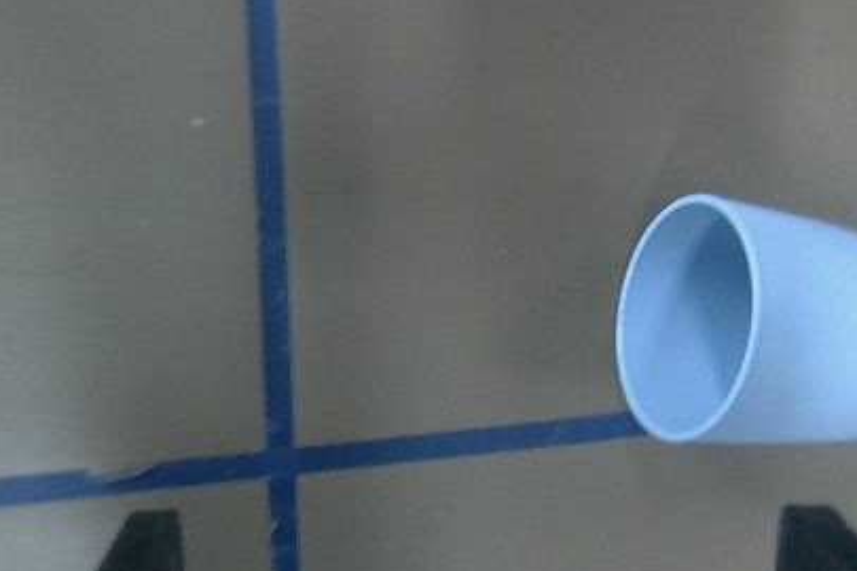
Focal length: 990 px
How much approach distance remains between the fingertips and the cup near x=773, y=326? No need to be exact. 0.13 m
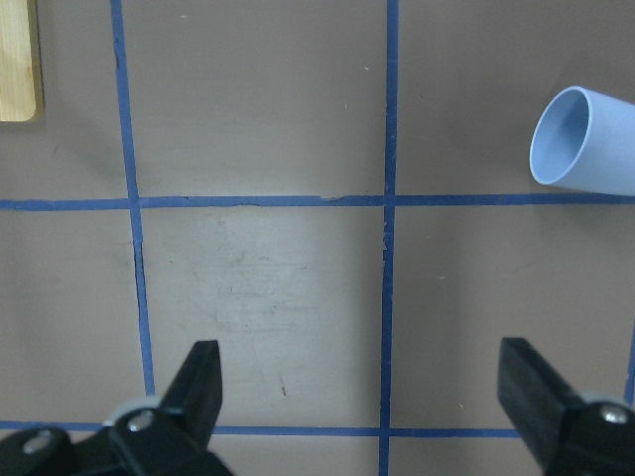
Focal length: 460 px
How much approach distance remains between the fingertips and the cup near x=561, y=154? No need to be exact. 0.25 m
